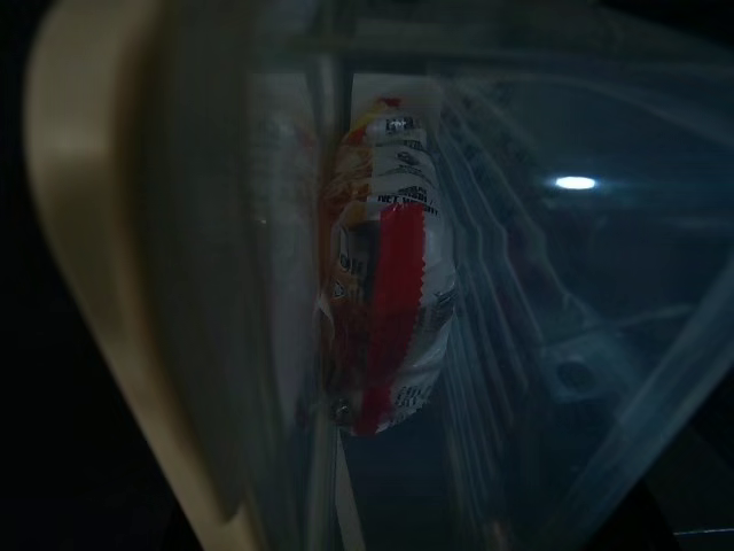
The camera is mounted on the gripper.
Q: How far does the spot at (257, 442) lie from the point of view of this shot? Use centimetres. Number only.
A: 14.7
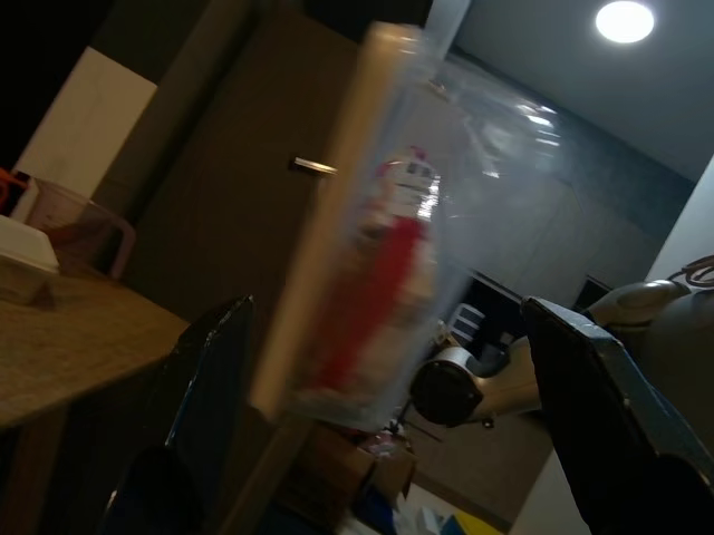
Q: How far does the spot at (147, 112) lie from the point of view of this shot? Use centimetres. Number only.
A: 88.0
